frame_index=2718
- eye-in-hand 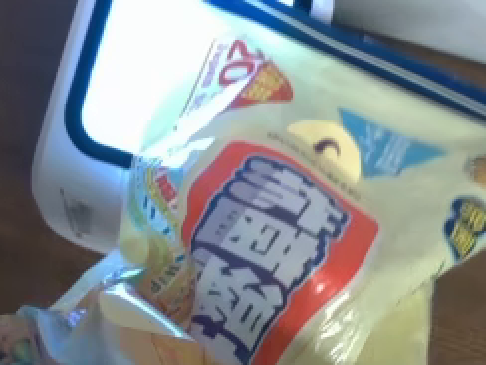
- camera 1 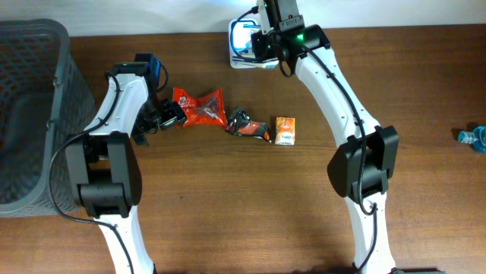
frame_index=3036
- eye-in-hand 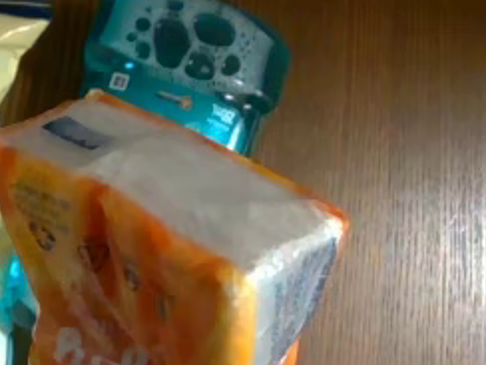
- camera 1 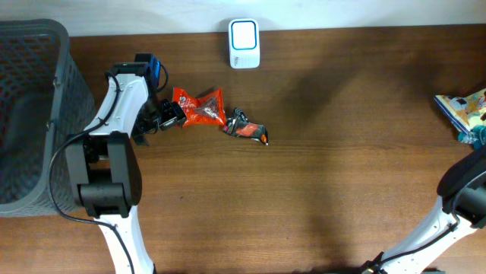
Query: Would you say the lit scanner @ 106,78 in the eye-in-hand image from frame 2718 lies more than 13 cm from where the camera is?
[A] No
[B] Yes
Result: [B]
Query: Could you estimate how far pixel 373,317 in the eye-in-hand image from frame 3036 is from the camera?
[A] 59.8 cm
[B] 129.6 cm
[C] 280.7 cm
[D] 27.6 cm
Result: [D]
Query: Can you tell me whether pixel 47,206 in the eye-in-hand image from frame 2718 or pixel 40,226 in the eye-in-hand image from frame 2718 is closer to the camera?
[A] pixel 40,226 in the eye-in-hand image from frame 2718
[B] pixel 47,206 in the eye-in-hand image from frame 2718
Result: [B]
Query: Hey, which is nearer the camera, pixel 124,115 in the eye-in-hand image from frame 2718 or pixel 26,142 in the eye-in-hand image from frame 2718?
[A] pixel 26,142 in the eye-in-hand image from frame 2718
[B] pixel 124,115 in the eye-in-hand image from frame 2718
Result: [B]
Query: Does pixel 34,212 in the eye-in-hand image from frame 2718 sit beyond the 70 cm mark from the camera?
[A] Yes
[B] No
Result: [B]
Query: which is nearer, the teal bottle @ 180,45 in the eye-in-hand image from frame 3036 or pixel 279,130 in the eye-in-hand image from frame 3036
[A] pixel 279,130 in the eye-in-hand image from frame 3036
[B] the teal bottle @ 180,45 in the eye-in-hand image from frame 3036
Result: [B]
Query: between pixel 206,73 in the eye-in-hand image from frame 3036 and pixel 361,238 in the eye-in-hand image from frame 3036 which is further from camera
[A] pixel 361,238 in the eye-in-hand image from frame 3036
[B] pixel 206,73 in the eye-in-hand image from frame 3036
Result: [A]
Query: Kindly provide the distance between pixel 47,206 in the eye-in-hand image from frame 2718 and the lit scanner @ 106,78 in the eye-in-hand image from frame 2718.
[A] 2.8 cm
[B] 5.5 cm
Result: [B]
